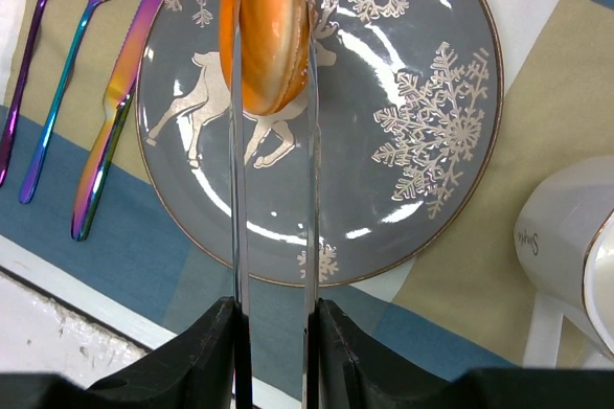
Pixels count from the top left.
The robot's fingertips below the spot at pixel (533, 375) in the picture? no
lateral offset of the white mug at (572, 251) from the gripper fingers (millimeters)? right: 108 mm
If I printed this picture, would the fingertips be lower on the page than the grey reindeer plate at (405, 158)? yes
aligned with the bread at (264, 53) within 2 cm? no
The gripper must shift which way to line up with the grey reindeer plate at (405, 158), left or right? right
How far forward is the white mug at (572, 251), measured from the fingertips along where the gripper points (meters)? 0.016 m
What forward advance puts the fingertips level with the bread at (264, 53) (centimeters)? 11.3 cm
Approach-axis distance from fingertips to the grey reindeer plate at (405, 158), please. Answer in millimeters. 114 mm
